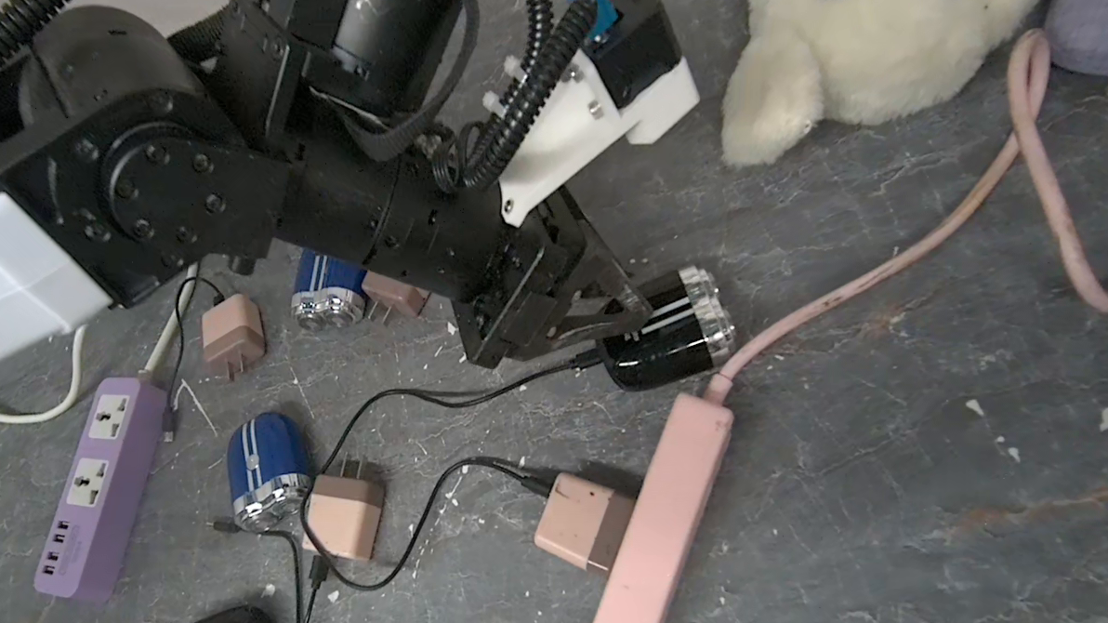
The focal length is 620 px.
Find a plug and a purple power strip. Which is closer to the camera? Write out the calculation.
Plug: pixel (583, 524), depth: about 32.4 cm
Purple power strip: pixel (112, 462), depth: about 46.9 cm
Depths: 32.4 < 46.9
Closer: plug
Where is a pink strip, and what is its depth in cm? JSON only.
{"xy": [694, 439], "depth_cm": 30.3}
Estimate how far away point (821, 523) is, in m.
0.310
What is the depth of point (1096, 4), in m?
0.310
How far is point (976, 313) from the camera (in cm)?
31.4
